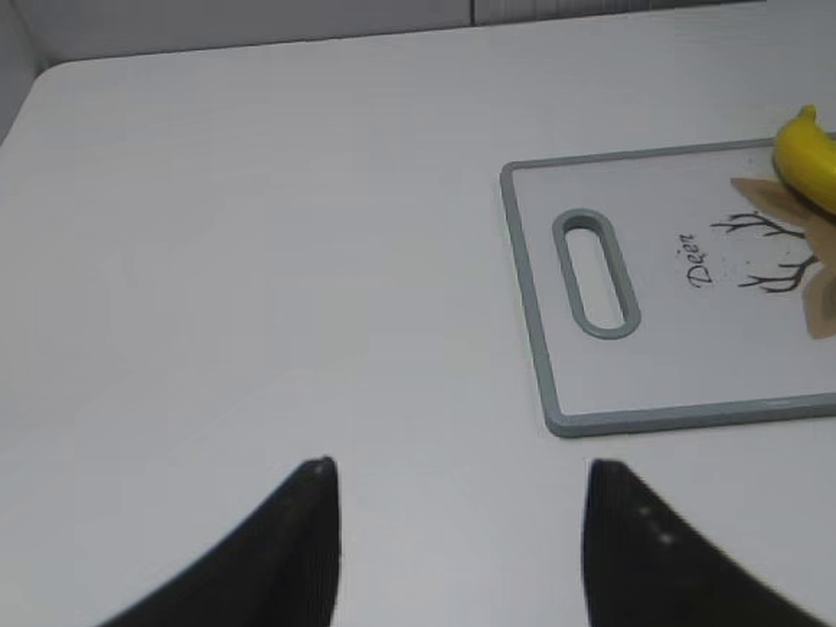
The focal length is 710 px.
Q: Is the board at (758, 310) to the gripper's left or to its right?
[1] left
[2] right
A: 2
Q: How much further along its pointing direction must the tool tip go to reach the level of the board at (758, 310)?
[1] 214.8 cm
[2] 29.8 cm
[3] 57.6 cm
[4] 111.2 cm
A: 2
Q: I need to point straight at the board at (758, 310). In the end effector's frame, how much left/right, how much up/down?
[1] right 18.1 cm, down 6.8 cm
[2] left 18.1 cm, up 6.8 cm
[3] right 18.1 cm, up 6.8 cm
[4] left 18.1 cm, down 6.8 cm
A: 1
